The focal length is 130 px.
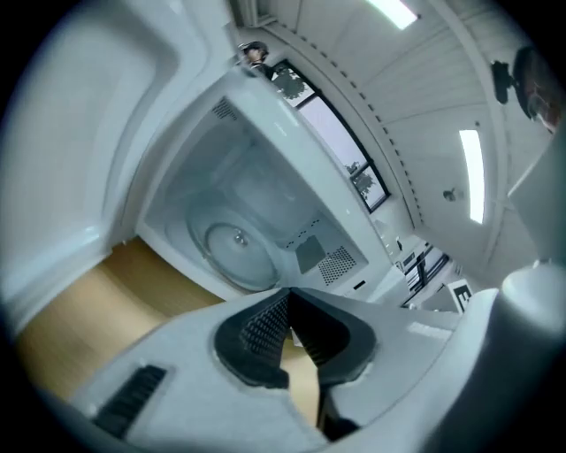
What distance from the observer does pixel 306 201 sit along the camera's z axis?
0.394 metres

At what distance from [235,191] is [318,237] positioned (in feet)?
0.866

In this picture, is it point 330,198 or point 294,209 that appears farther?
point 294,209

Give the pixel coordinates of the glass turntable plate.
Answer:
(236,254)

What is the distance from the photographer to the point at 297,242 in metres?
0.387

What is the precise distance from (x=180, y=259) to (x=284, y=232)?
31.1 cm

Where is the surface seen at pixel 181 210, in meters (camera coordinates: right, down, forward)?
(-0.173, -0.027, 0.194)

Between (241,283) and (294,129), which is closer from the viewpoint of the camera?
(294,129)

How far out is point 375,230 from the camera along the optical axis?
159 millimetres

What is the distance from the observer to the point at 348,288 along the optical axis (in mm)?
198

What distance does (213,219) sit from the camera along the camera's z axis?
0.261 m

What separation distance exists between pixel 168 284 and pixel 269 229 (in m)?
0.304

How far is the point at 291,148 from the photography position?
0.111 metres

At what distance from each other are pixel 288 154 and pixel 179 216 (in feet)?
0.637

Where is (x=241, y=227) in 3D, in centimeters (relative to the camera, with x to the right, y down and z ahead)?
(-10.7, 0.5, 33.1)

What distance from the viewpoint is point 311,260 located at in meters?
0.293

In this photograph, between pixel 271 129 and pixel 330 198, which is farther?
pixel 330 198

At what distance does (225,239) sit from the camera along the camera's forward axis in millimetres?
254

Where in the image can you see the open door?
(61,160)
